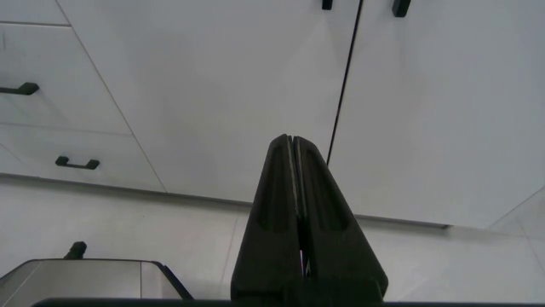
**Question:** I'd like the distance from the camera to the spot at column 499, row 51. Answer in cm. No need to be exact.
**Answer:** 33 cm

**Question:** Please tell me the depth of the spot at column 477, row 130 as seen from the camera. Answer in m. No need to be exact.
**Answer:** 0.44 m

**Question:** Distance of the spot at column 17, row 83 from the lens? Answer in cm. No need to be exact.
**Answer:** 48 cm

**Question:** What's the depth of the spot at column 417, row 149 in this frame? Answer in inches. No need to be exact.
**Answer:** 19 in

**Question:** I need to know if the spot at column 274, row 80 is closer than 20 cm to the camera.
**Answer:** nope

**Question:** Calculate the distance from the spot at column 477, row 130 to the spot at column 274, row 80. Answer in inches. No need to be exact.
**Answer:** 13 in

